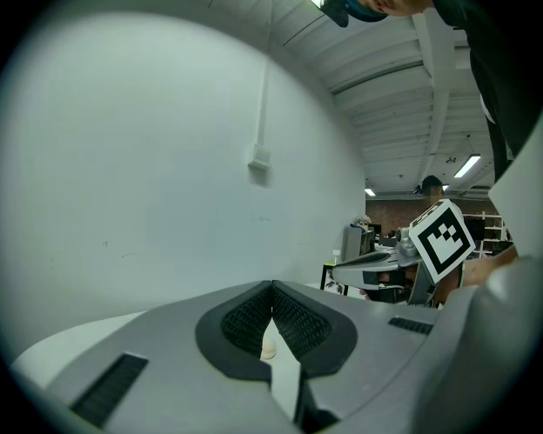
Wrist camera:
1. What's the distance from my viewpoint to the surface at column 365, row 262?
6.7 in
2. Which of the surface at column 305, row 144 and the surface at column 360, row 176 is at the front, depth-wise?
the surface at column 305, row 144
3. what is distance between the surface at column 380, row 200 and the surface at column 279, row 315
249.5 in
